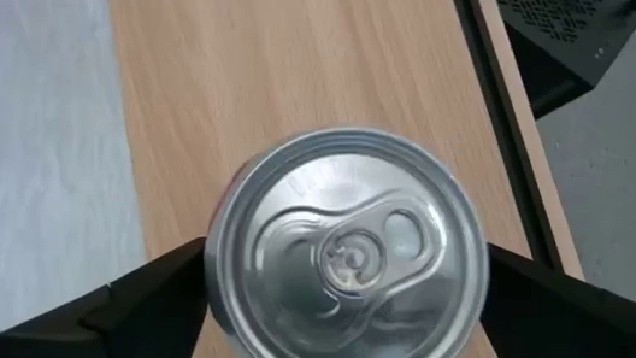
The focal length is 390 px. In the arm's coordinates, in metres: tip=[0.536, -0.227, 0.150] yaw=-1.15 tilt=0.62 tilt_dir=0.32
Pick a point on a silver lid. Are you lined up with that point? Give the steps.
Silver lid: at (346, 259)
Going straight down, the gripper lands at: (340, 255)
Error right in the image ≈ -0.003 m
Error up in the image ≈ -0.003 m
Image right, in the arm's axes = (cos(yaw), sin(yaw)) = (cos(-1.15), sin(-1.15)) = (0.408, -0.913)
Image up, in the arm's axes = (-sin(yaw), cos(yaw)) = (0.913, 0.408)
Move = error right · image right + error up · image up = -0.003 · (0.408, -0.913) + (-0.003) · (0.913, 0.408) = (-0.004, 0.002) m
Target = tip + move = (0.536, -0.227) + (-0.004, 0.002) = (0.532, -0.225) m
Distance to move = √((-0.004)² + 0.002²) = 0.004 m
Lined up (within 0.02 m)? 0.004 < 0.02, so yes
